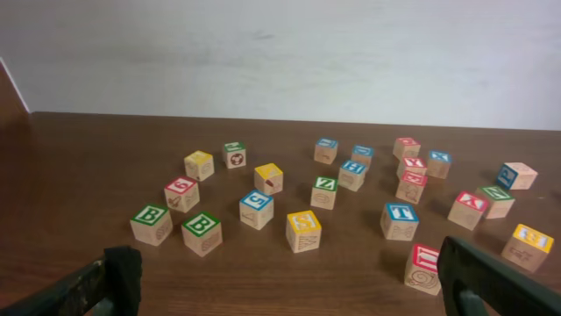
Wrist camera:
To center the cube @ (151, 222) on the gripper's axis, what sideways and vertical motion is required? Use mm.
139 mm left and 122 mm down

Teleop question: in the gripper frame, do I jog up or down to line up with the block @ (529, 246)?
down

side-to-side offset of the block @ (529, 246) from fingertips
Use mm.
259 mm right

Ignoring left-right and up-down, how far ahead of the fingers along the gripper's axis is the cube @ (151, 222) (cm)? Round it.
17 cm

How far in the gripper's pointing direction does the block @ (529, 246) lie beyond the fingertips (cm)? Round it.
15 cm

